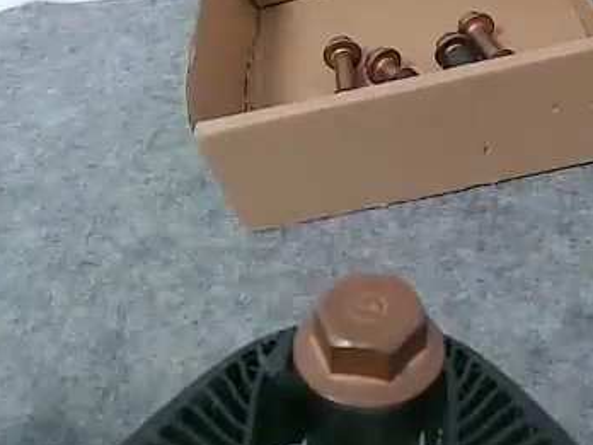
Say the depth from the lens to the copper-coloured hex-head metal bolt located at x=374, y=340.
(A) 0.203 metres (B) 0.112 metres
B
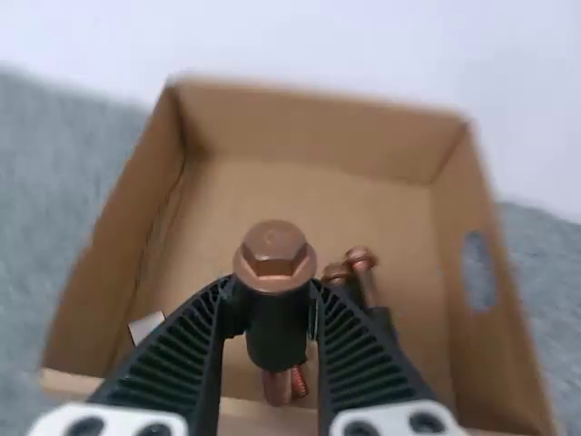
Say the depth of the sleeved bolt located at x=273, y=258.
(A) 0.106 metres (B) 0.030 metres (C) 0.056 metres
A
